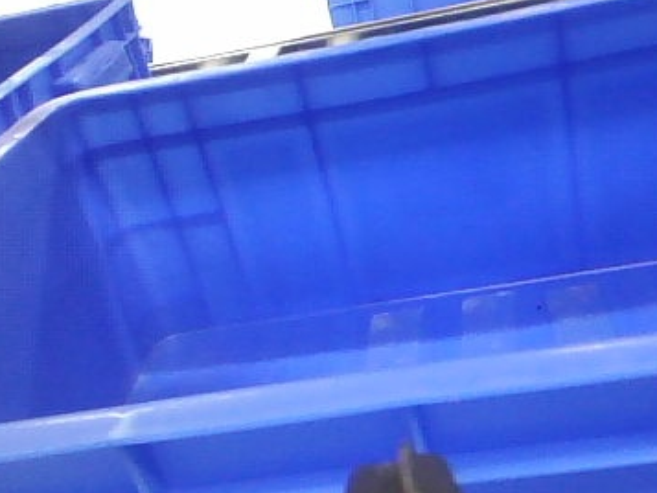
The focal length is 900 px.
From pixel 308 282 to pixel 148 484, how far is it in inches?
13.07

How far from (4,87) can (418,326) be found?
0.297 m

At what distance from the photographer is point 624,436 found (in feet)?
0.677

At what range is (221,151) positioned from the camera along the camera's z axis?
517 mm

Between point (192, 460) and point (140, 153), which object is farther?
point (140, 153)

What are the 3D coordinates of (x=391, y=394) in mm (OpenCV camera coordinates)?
(14, 33, 203)

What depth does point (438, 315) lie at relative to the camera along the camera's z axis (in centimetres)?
52.8

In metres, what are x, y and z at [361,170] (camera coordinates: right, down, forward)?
(0.019, -0.043, 0.512)

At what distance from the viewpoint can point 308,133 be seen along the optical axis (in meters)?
0.506

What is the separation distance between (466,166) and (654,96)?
4.16 inches

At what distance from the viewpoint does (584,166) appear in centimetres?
49.8

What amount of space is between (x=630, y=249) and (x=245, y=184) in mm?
226

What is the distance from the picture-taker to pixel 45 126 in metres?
0.495

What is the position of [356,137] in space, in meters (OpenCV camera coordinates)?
(0.015, -0.061, 0.504)

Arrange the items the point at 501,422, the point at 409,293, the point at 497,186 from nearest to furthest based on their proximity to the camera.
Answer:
the point at 501,422
the point at 497,186
the point at 409,293

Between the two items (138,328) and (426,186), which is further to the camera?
(138,328)

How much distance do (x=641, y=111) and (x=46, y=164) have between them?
1.037 feet

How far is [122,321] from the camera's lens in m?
0.540

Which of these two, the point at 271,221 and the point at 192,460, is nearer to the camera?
the point at 192,460

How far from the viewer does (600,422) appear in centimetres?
20.5

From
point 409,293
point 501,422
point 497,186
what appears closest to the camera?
point 501,422

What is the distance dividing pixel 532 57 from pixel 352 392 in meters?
0.315

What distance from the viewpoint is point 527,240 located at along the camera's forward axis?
0.522 m
